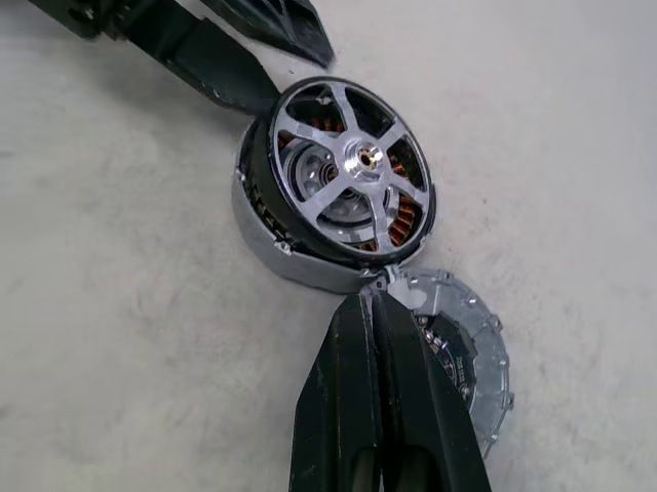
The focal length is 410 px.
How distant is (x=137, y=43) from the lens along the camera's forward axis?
141 millimetres

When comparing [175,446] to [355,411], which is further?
[175,446]

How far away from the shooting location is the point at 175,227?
0.161 meters

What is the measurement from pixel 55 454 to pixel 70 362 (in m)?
0.027

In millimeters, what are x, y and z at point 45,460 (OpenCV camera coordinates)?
(-82, 64, 118)

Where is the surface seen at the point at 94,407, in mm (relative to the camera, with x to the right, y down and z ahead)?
(-73, 52, 127)

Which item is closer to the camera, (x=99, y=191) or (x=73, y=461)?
(x=73, y=461)

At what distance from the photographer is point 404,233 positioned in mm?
161

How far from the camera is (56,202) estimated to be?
14.9 centimetres

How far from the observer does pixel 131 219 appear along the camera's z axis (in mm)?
156

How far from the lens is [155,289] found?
0.484ft

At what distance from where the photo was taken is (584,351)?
20.2 centimetres

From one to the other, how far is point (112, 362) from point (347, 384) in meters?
0.100

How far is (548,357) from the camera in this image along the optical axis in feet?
0.636

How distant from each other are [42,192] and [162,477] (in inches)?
4.34

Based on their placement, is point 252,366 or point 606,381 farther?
point 606,381

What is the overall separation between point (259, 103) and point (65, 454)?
0.438 ft

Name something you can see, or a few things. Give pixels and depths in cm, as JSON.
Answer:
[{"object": "spoked rotor", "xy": [354, 169], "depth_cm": 15.6}, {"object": "motor housing", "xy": [269, 254], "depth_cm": 15.6}, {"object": "grey round lid", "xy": [474, 347], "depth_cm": 15.7}]
